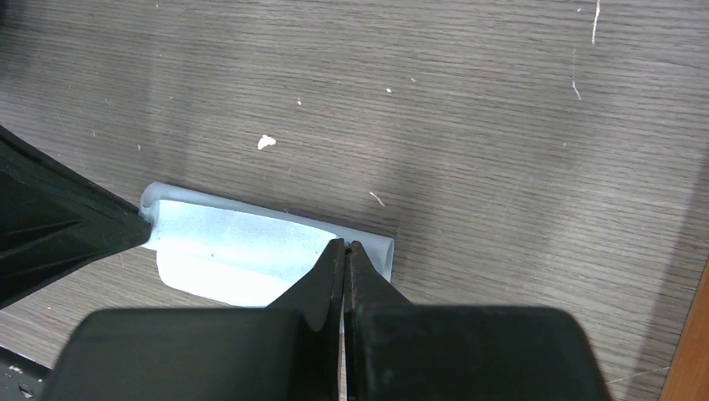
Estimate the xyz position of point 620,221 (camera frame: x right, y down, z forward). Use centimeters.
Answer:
(11.2, 0.7, 14.8)

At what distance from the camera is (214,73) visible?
0.190 meters

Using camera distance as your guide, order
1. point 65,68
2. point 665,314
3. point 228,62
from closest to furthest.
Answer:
point 665,314 < point 228,62 < point 65,68

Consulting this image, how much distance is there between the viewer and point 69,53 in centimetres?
21.5

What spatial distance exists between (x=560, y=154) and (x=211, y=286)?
0.617 feet

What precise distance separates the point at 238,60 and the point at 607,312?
0.209 m

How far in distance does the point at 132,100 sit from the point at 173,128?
0.032 meters

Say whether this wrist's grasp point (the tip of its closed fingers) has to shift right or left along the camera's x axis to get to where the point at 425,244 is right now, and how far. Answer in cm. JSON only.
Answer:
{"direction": "right", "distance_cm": 3.9}

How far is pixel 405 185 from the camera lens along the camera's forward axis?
171 mm

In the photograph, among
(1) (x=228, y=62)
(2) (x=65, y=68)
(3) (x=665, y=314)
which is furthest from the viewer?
(2) (x=65, y=68)

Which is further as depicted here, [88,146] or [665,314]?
[88,146]

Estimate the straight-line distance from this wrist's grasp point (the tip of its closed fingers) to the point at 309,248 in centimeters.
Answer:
2.2

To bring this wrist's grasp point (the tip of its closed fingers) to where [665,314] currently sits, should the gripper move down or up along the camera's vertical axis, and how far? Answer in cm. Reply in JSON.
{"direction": "down", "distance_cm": 2.7}

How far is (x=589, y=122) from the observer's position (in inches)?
5.78

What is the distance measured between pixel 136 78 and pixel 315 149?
0.381ft

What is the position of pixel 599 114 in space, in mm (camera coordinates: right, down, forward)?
(101, -37, 146)

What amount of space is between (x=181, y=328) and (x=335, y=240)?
0.366 feet

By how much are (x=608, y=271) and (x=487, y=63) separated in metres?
0.102

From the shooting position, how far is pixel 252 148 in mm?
190

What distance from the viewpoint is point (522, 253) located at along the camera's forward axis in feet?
0.526

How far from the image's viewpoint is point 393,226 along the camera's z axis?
0.573 ft

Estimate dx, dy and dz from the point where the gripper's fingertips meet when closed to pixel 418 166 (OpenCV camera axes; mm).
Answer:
(35, -36, 19)

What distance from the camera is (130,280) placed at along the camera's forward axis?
8.87 inches

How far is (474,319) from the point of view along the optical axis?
34 millimetres

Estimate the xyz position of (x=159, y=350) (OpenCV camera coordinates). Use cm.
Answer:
(-1.7, 1.3, 3.2)

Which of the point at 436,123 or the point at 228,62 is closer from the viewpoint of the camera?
the point at 436,123

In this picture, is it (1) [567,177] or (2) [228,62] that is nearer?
(1) [567,177]
